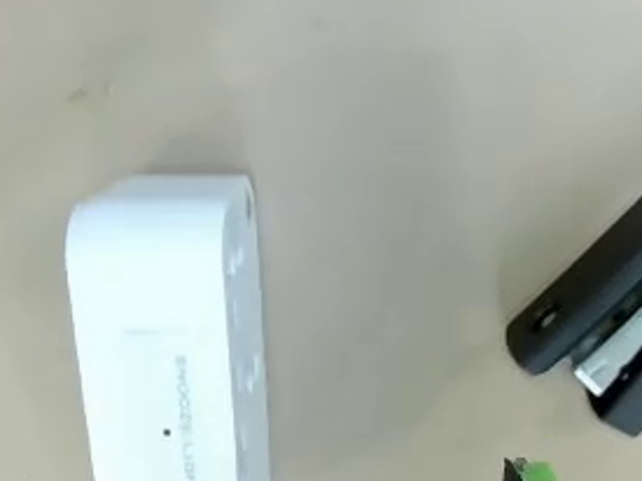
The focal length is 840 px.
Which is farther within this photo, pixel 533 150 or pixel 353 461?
pixel 353 461

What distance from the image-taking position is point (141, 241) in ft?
0.773

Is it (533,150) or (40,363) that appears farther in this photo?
(40,363)

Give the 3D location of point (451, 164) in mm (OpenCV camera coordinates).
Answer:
(46, -26, 290)

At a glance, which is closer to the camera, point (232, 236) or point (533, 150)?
point (232, 236)

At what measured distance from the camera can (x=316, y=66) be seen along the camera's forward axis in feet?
0.941

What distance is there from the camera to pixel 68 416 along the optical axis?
0.330 meters

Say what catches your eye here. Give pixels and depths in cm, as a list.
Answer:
- small white box (169, 381): 24.1 cm

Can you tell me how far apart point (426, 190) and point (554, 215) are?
0.152 feet

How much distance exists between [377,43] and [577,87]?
0.232 ft

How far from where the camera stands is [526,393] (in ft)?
1.008

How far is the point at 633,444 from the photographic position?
308mm

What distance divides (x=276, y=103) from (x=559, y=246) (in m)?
0.111

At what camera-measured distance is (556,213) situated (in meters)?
0.290

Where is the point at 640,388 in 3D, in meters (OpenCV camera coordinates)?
(0.110, 0.049, 0.272)

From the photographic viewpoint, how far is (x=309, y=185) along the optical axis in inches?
11.70

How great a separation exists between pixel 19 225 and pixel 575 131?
209 mm

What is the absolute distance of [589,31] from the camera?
0.900 feet
